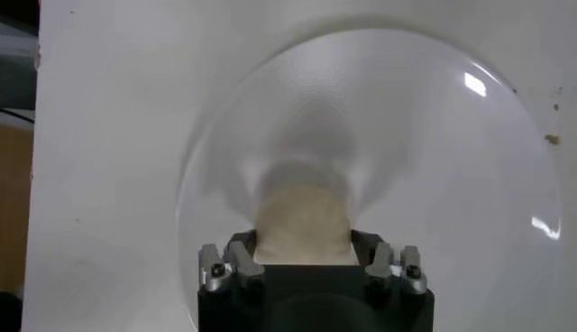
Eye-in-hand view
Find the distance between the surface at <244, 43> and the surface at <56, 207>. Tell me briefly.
It's about 197 millimetres.
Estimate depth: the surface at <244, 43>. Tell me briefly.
Maybe 238 millimetres.
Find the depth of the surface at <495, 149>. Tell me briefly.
The surface at <495, 149> sits about 247 millimetres away.
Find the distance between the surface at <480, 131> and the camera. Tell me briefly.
Around 246 millimetres.
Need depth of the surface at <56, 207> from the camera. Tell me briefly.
230 millimetres.
